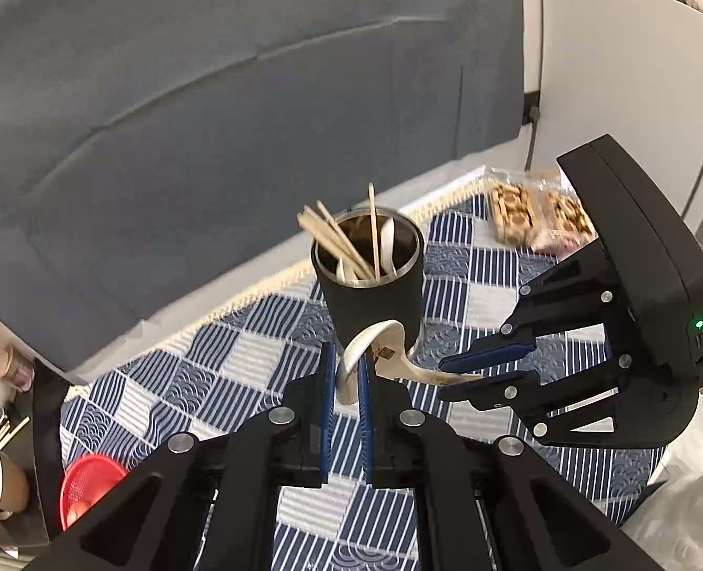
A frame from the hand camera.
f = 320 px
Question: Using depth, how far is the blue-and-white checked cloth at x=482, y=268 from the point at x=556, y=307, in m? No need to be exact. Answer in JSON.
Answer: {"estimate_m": 0.32}

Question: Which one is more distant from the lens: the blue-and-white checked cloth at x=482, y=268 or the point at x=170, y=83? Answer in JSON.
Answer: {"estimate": "blue-and-white checked cloth at x=482, y=268"}

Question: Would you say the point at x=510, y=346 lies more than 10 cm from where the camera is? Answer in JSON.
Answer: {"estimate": true}

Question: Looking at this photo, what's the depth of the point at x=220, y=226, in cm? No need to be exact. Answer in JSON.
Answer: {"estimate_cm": 46}

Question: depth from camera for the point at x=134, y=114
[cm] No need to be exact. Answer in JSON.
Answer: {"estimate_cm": 29}

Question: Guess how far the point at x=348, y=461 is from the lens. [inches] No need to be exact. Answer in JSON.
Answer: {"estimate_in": 13}

